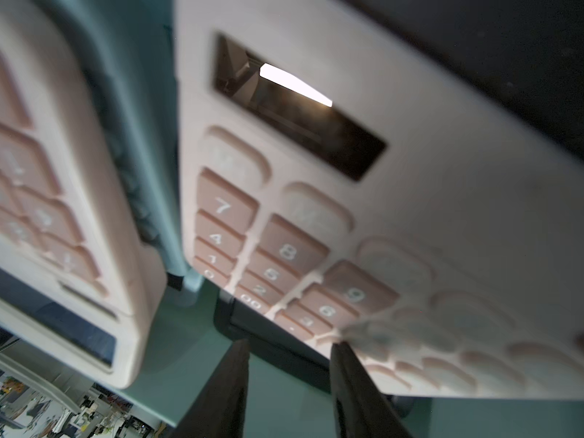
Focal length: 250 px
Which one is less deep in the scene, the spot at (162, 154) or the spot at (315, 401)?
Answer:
The spot at (162, 154) is nearer.
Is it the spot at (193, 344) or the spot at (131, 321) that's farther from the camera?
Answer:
It's the spot at (193, 344).
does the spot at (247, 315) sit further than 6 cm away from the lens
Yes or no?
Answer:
Yes.
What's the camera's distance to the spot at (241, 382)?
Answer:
It's about 8.1 cm away.
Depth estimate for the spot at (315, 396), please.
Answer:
14.5 cm or so.
